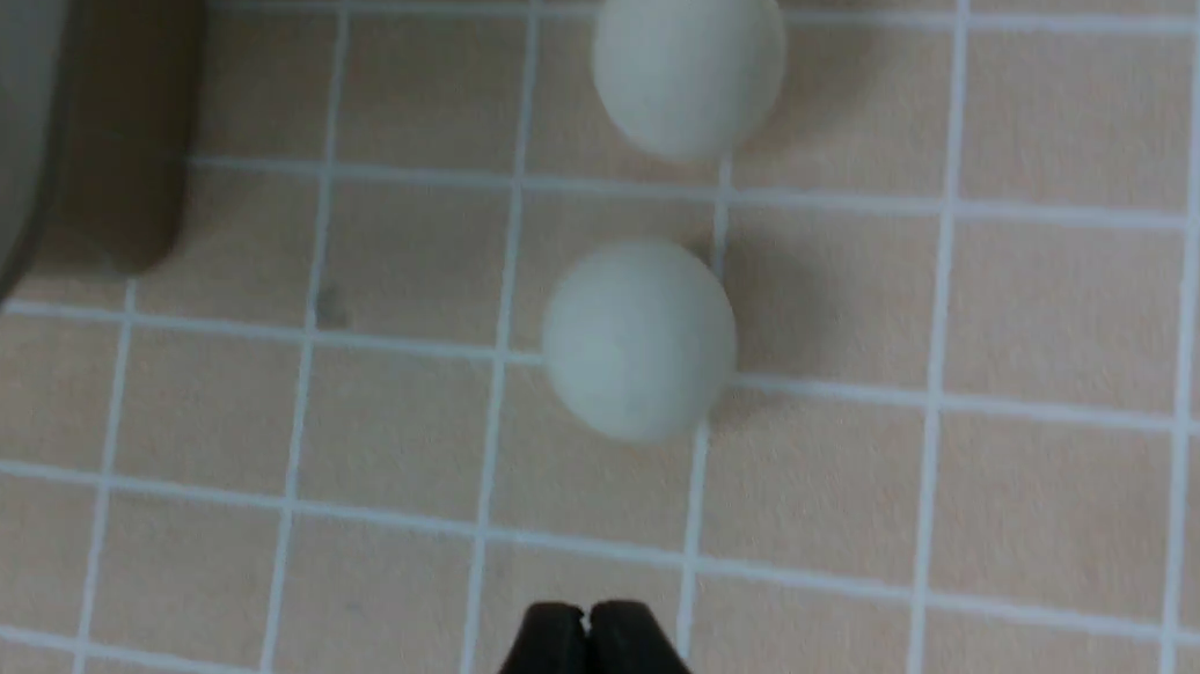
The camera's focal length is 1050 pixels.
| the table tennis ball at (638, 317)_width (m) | 0.038 |
